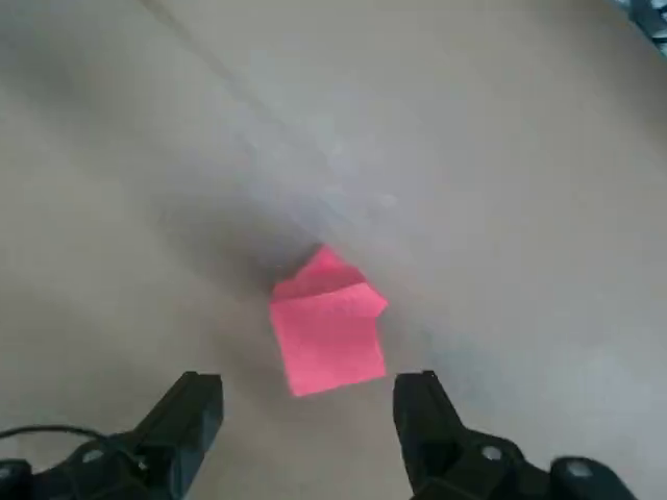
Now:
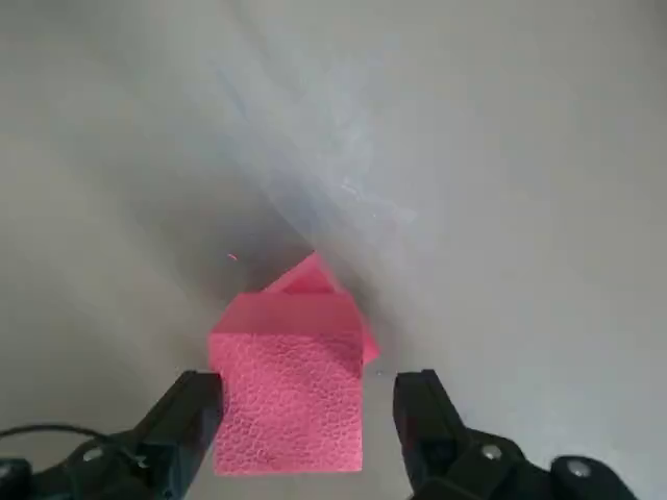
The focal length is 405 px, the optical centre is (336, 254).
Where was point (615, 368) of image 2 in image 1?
[576, 284]
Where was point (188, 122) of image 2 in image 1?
[211, 168]
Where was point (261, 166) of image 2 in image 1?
[271, 189]
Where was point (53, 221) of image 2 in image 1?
[128, 263]
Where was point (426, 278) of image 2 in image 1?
[413, 246]
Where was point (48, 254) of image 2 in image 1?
[129, 288]
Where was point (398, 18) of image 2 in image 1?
[349, 57]
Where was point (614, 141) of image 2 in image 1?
[532, 111]
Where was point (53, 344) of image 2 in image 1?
[145, 355]
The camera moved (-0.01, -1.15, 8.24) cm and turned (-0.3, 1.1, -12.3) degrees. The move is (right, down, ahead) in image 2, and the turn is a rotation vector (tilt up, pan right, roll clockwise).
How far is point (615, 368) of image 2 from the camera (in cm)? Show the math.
Same point in image 1: (576, 284)
Lens distortion: small
Corrected for the turn = (576, 284) rotated by (0.3, -1.1, 12.3) degrees = (554, 331)
Shift in x = 554 − 615 = -61 px
Pixels from centre = 554 − 336 = 218 px
Depth = (focal length × move right − pixels from centre × move ahead) ÷ shift = (405 × (-0.01) − 218 × 8.24) ÷ (-61) = (-4.05 − 1796.32) ÷ (-61) = -1800.37 ÷ (-61) = 29.5 cm
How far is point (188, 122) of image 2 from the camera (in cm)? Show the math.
Same point in image 1: (211, 168)
Lens distortion: small
Corrected for the turn = (211, 168) rotated by (0.3, -1.1, 12.3) degrees = (224, 140)
Shift in x = 224 − 188 = 36 px
Pixels from centre = 224 − 336 = -112 px
Depth = (focal length × move right − pixels from centre × move ahead) ÷ shift = (405 × (-0.01) − (-112) × 8.24) ÷ 36 = (-4.05 − (-922.88)) ÷ 36 = 918.83 ÷ 36 = 25.5 cm
